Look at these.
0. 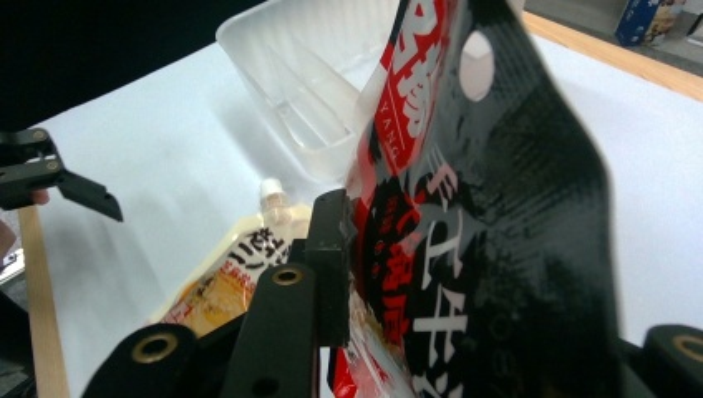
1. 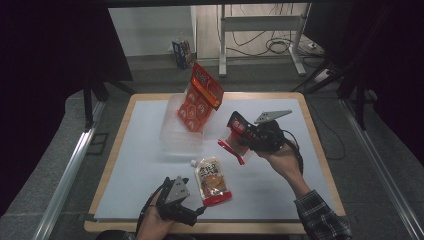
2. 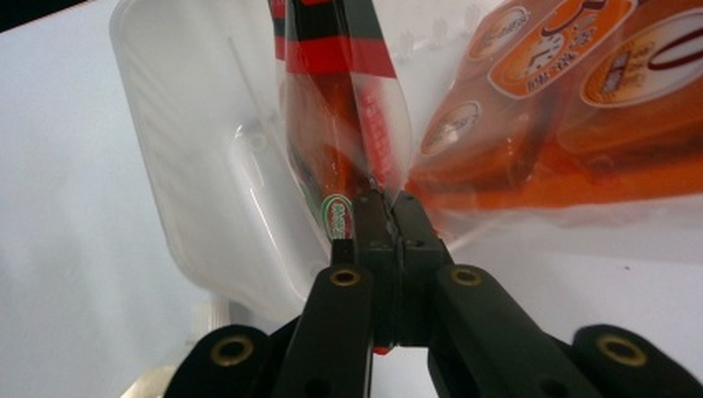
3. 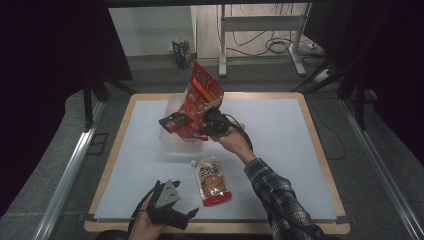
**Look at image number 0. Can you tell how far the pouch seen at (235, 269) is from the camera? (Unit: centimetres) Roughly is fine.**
25

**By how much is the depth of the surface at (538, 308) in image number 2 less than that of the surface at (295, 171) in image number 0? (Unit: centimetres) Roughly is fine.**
14

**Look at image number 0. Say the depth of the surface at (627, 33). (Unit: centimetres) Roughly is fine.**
130

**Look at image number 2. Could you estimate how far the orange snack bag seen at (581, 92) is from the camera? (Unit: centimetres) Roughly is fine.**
12

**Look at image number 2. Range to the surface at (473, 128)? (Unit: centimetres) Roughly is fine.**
15

